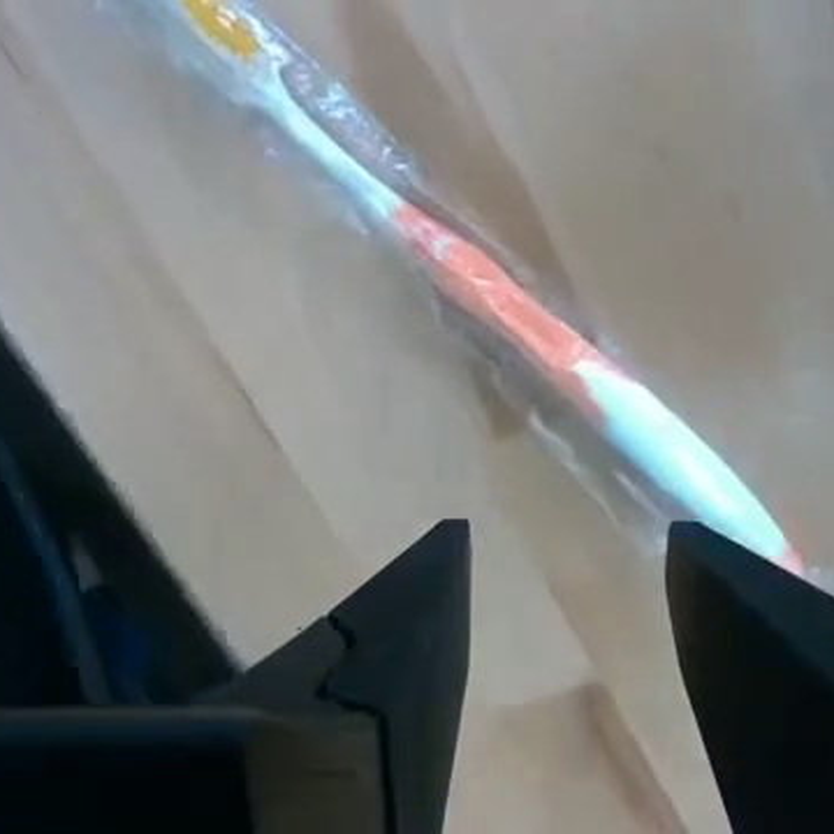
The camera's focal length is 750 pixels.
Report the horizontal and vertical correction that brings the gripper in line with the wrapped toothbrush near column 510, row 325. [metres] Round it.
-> Left by 0.01 m, up by 0.02 m
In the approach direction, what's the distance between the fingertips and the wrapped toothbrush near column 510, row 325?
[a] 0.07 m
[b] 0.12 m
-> a
